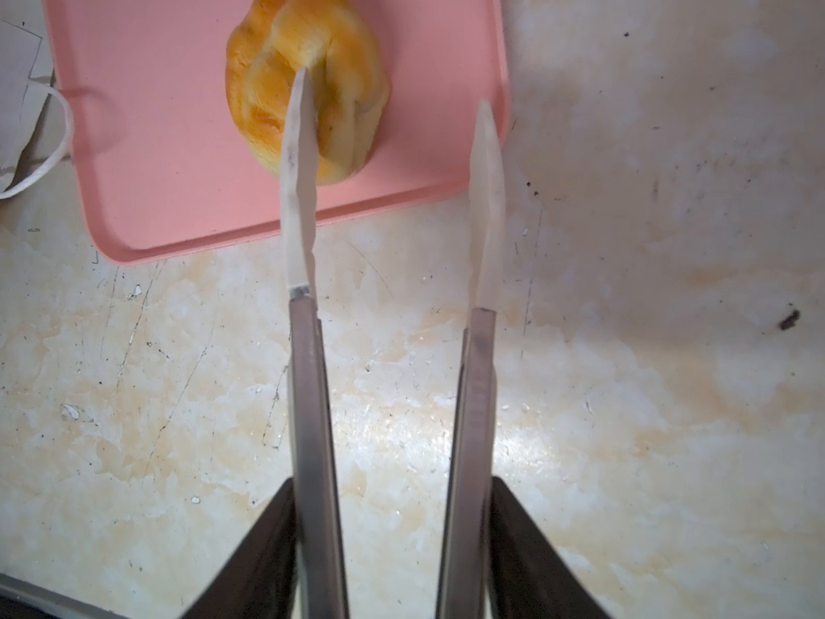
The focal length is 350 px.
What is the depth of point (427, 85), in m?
0.17
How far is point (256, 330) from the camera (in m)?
0.21
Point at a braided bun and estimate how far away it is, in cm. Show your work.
Position in the image: (346, 64)
Endpoints: (225, 92), (390, 92)
Size in the image = 390 - 225 = 165 px
True size: about 7.1 cm
Depth = focal length * true size / size in the image = 350 * 7.1 / 165 = 15.1 cm
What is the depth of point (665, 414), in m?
0.16
